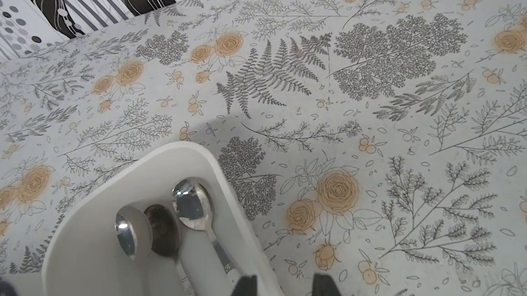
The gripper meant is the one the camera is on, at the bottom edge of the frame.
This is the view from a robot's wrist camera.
Does the silver spoon at (192, 202) sit on the left-hand side of the gripper in this picture? Answer in JSON.
Answer: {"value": true}
How much farther forward along the approach axis is the silver spoon at (192, 202) than the fingertips? I need it in mm. Answer in JSON.
Answer: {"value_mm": 159}
